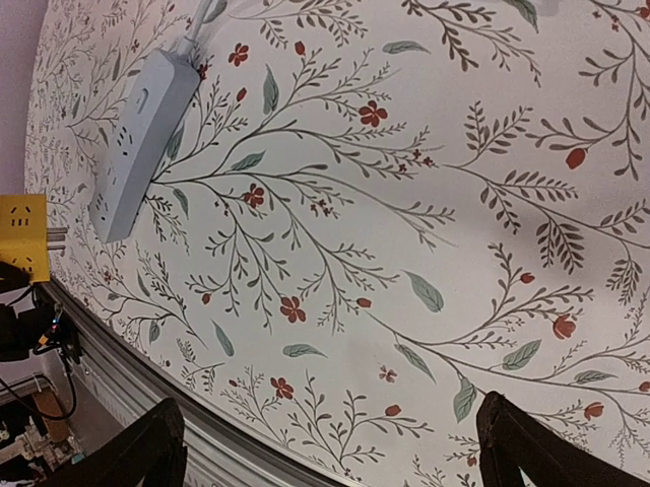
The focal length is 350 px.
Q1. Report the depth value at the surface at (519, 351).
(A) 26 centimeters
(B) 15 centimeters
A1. B

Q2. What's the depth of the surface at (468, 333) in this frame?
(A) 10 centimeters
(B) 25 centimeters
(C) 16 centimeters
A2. C

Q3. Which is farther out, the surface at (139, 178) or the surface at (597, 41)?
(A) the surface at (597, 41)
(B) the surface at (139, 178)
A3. B

